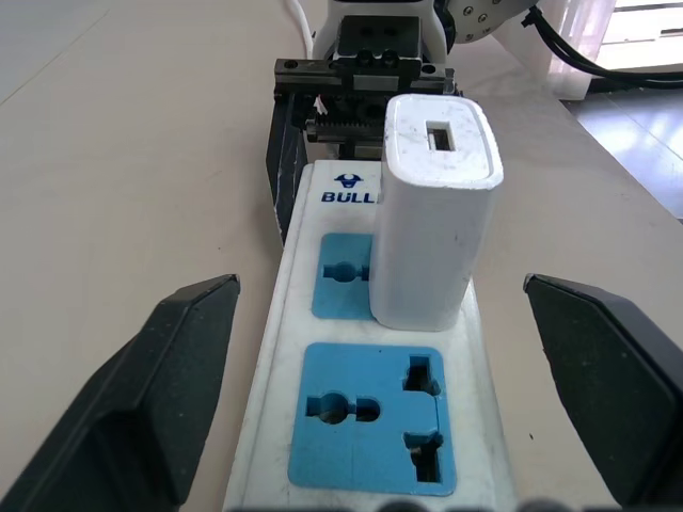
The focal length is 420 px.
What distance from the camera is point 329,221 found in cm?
14.1

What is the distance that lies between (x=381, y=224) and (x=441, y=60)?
0.441ft

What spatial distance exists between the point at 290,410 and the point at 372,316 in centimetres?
3.3

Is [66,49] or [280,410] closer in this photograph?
[280,410]

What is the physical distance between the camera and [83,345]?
0.156 m

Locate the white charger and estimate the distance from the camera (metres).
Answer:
(432, 214), 0.085 metres

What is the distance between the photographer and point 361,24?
174 mm

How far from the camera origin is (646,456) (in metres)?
0.064

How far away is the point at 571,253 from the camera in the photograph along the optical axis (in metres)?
0.176

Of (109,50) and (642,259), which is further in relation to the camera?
(109,50)

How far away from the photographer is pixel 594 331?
0.247 feet

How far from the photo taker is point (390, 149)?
0.292ft

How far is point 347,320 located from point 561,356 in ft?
0.170

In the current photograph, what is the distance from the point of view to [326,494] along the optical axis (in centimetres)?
8.3

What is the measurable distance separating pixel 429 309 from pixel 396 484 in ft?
0.132

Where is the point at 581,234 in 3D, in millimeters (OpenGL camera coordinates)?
(106, 10, -185)

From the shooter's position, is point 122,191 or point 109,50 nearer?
point 122,191

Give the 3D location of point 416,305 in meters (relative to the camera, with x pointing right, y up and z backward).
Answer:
(0.019, -0.012, -0.104)
